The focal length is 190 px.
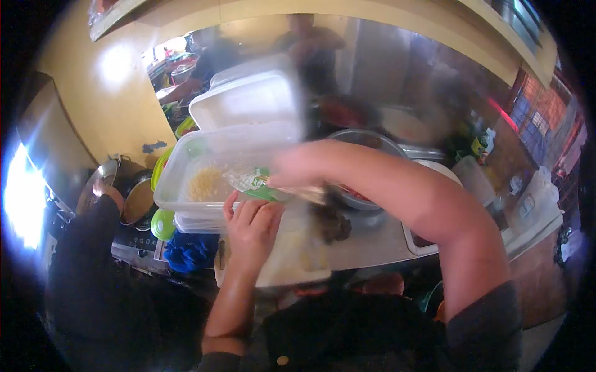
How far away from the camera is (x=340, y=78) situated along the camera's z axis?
1112mm

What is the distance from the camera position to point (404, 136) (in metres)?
0.780

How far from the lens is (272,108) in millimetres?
482

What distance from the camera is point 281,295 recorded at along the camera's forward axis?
17.63 inches

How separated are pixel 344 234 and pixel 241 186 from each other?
0.309 meters

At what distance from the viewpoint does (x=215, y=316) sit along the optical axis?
0.261m

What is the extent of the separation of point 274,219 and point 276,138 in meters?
0.289

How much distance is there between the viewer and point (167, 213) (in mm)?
466

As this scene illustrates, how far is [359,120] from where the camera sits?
75.4cm

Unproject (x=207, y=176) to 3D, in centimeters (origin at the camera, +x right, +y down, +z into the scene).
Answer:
(-26.0, -3.2, 47.8)

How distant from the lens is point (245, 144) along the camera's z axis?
0.520m

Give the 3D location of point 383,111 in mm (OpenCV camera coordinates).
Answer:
(405, -384, 846)

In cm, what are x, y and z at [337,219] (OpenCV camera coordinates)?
(9.6, 8.8, 51.9)

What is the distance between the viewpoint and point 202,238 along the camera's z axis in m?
0.462
